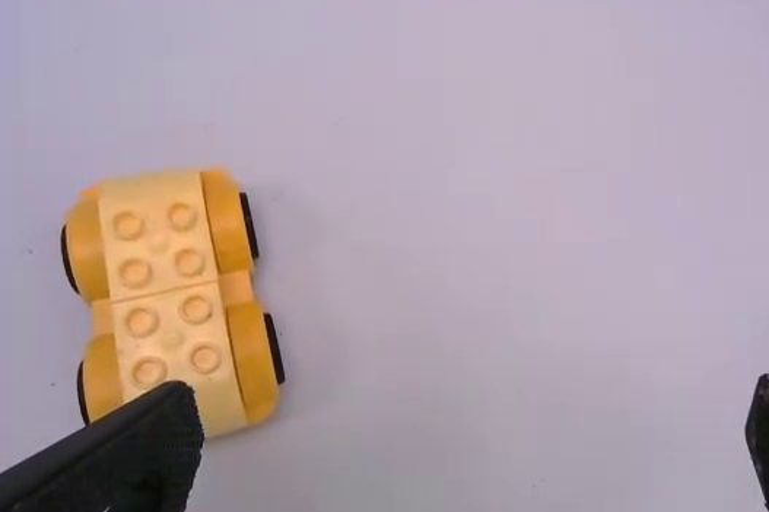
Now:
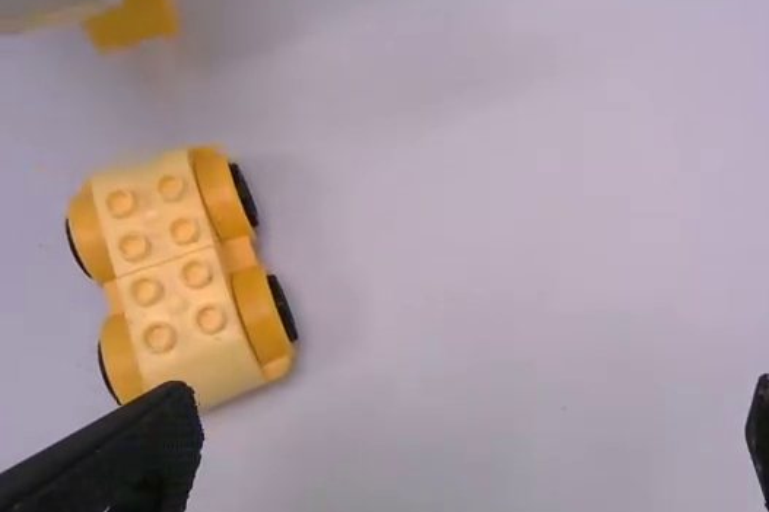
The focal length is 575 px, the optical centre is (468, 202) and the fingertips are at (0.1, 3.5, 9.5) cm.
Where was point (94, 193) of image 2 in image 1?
[100, 209]
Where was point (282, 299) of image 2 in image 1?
[275, 340]
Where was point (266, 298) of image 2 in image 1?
[260, 337]
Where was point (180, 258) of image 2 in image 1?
[181, 290]
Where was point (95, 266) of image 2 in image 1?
[86, 282]
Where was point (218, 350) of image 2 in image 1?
[207, 388]
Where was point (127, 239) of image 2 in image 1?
[129, 264]
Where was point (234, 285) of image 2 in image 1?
[230, 321]
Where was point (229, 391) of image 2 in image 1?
[213, 431]
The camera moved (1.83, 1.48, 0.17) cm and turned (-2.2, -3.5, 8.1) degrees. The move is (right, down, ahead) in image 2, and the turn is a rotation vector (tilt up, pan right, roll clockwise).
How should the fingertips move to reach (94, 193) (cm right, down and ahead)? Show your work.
In image 1: (100, 209)
Lens distortion: small
Corrected for the turn = (100, 209) rotated by (2.2, 3.5, -8.1) degrees = (151, 235)
Disparity in x = 151 - 94 = 57 px
Pixels from centre = 151 - 468 = -317 px
Depth = (focal length * move right - pixels from centre * move ahead) / disparity = (575 * 1.83 - (-317) * 0.17) / 57 = (1052.25 - (-53.89)) / 57 = 1106.14 / 57 = 19.4 cm
Right of the camera = (x - centre x) * depth / focal length = (94 - 468) * 19.4 / 575 = -12.6 cm
Down from the camera = (y - centre y) * depth / focal length = (193 - 202) * 19.4 / 575 = -0.3 cm
From the fingertips = (right, down, depth) - fingertips = (-12.6, -0.3, 19.4) - (0.1, 3.5, 9.5) = (-12.7, -3.8, 9.9) cm
Between the fingers? no
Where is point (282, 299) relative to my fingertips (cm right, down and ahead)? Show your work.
In image 1: (275, 340)
Lens distortion: small
Corrected for the turn = (275, 340) rotated by (2.2, 3.5, -8.1) degrees = (334, 337)
Disparity in x = 334 - 282 = 52 px
Pixels from centre = 334 - 468 = -134 px
Depth = (focal length * move right - pixels from centre * move ahead) / disparity = (575 * 1.83 - (-134) * 0.17) / 52 = (1052.25 - (-22.78)) / 52 = 1075.03 / 52 = 20.7 cm
Right of the camera = (x - centre x) * depth / focal length = (282 - 468) * 20.7 / 575 = -6.7 cm
Down from the camera = (y - centre y) * depth / focal length = (299 - 202) * 20.7 / 575 = 3.5 cm
From the fingertips = (right, down, depth) - fingertips = (-6.7, 3.5, 20.7) - (0.1, 3.5, 9.5) = (-6.8, 0.0, 11.2) cm
Between the fingers? no
